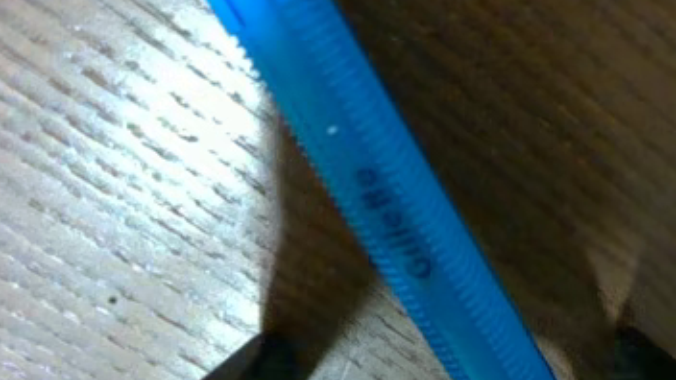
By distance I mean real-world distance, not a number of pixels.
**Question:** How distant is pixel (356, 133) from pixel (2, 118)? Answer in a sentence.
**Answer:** The 3D distance between pixel (2, 118) and pixel (356, 133) comes to 50mm.

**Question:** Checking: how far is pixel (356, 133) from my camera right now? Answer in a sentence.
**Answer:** From the viewpoint of this photo, pixel (356, 133) is 65mm away.

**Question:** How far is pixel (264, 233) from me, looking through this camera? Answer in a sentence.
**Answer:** The camera is separated from pixel (264, 233) by 90mm.

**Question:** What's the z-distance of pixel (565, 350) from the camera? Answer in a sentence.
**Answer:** Relative to the camera, pixel (565, 350) sits at a depth of 93mm.

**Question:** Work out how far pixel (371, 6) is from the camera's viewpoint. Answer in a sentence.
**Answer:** Relative to the camera, pixel (371, 6) sits at a depth of 73mm.

